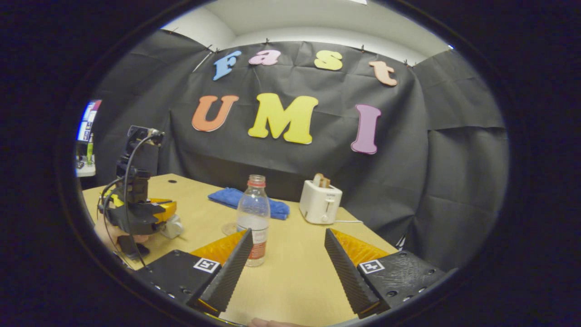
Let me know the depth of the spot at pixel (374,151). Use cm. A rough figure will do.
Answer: approx. 69 cm
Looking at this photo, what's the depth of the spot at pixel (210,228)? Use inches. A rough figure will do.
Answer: approx. 14 in
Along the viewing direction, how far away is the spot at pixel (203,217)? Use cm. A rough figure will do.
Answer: approx. 40 cm
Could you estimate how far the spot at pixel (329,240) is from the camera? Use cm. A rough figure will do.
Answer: approx. 13 cm
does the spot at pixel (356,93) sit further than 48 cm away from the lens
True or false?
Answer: true
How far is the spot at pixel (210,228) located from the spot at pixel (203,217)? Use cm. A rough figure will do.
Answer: approx. 8 cm
